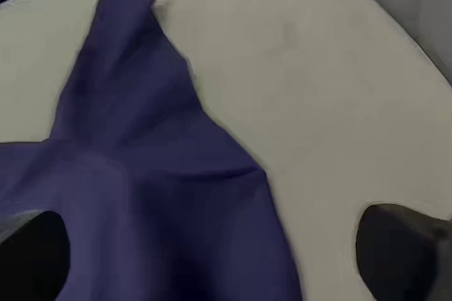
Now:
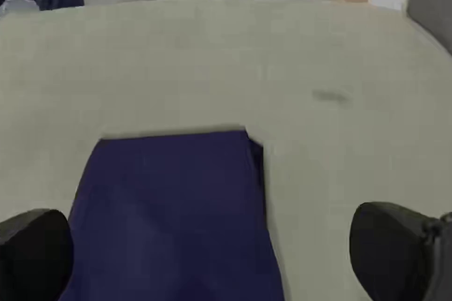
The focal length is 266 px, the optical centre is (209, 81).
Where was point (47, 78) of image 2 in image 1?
[60, 14]
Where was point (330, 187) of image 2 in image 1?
[216, 21]
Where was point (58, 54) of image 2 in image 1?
[64, 4]
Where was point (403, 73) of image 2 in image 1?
out of view
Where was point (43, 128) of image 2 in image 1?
[63, 30]
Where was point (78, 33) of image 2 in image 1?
out of view
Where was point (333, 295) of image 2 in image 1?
[211, 53]
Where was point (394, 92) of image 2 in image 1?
out of view
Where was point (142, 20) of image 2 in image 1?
out of view
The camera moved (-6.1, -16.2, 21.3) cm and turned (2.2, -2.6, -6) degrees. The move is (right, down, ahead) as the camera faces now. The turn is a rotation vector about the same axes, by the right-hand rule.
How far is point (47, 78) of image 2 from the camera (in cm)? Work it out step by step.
Same point in image 1: (60, 14)
Lens distortion: too large to triangulate
Estimated depth ~ 34.7 cm
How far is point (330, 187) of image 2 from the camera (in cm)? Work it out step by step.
Same point in image 1: (216, 21)
Lens distortion: too large to triangulate
Estimated depth ~ 19.4 cm
